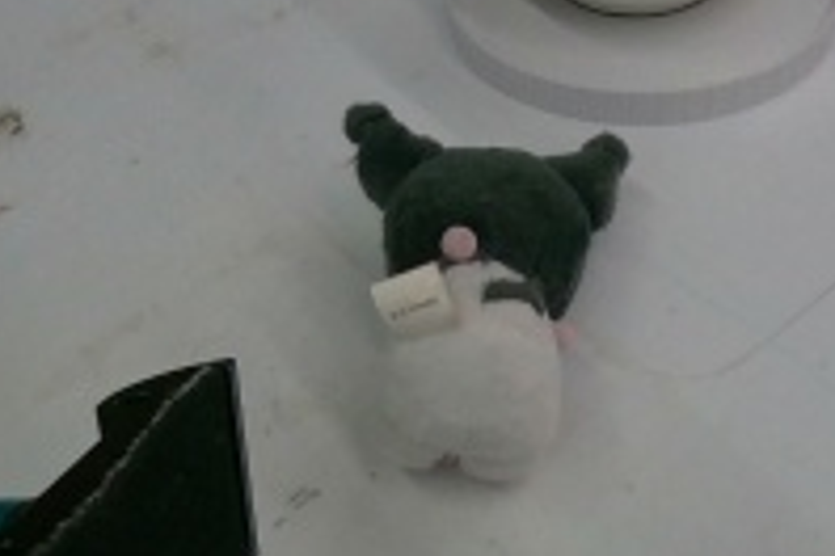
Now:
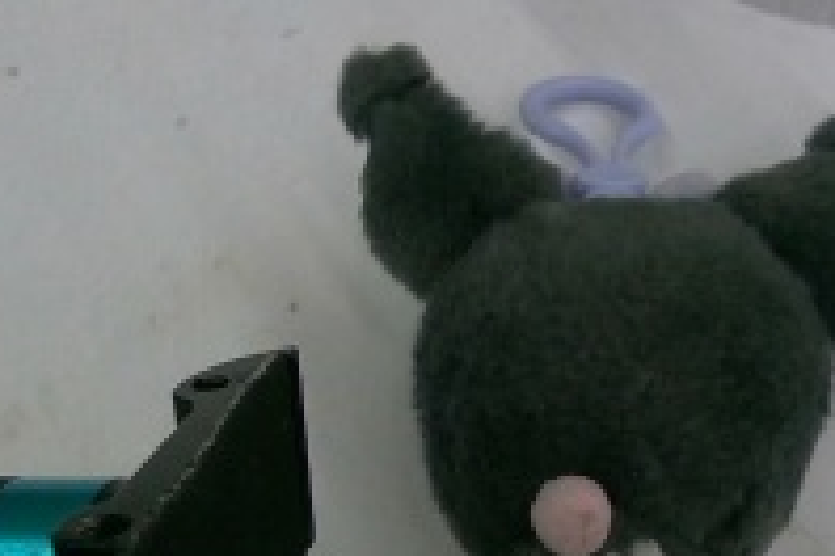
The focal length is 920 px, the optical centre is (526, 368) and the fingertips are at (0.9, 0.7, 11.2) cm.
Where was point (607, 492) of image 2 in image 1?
[475, 237]
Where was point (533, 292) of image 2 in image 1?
[441, 167]
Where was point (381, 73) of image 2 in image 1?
[365, 111]
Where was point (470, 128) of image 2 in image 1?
[411, 134]
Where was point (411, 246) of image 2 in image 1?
[381, 180]
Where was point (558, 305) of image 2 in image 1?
[452, 170]
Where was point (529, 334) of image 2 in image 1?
[438, 181]
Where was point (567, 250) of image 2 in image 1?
[457, 157]
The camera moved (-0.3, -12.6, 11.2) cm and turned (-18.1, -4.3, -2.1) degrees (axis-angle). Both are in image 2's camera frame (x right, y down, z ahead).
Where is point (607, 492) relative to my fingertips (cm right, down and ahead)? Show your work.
In image 1: (475, 237)
Lens distortion: small
Without the rotation = (475, 237) rotated by (18.1, 4.3, 2.1) degrees = (554, -85)
Parallax in y = -85 - 492 = -577 px
Pixels from centre = -85 - 368 = -453 px
Depth = (focal length × move down - pixels from centre × move ahead) / parallax = (920 × (-12.6) - (-453) × 11.2) / (-577) = (-11592 - (-5073.6)) / (-577) = -6518.4 / (-577) = 11.3 cm
Right of the camera = (x - centre x) × depth / focal length = (607 - 526) × 11.3 / 920 = 1.0 cm
Down from the camera = (y - centre y) × depth / focal length = (492 - 368) × 11.3 / 920 = 1.5 cm
From the fingertips = (right, down, depth) - fingertips = (1.0, 1.5, 11.3) - (0.9, 0.7, 11.2) = (0.1, 0.8, 0.1) cm
Between the fingers? yes
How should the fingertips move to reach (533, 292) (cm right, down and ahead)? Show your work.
In image 1: (441, 167)
Lens distortion: small
Without the rotation = (441, 167) rotated by (18.1, 4.3, 2.1) degrees = (518, -173)
Parallax in y = -173 - 292 = -465 px
Pixels from centre = -173 - 368 = -541 px
Depth = (focal length × move down - pixels from centre × move ahead) / parallax = (920 × (-12.6) - (-541) × 11.2) / (-465) = (-11592 - (-6059.2)) / (-465) = -5532.8 / (-465) = 11.9 cm
Right of the camera = (x - centre x) × depth / focal length = (533 - 526) × 11.9 / 920 = 0.1 cm
Down from the camera = (y - centre y) × depth / focal length = (292 - 368) × 11.9 / 920 = -1.0 cm
From the fingertips = (right, down, depth) - fingertips = (0.1, -1.0, 11.9) - (0.9, 0.7, 11.2) = (-0.8, -1.7, 0.7) cm
Between the fingers? maybe
